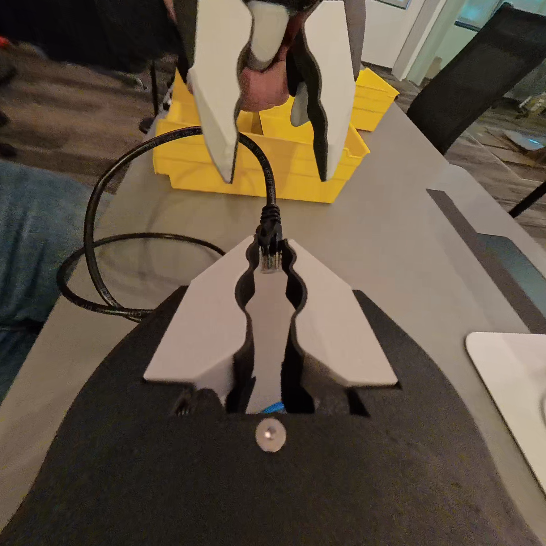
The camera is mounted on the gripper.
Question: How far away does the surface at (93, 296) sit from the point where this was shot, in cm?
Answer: Around 25.3 cm.

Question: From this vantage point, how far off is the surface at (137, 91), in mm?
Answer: Close to 2025 mm.

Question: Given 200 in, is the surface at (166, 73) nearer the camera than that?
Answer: Yep.

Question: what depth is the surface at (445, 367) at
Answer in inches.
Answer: That's 11.4 in.

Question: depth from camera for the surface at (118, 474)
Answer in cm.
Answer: Somewhere near 4.5 cm.

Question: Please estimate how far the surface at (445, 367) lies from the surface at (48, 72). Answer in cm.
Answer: They're about 308.2 cm apart.

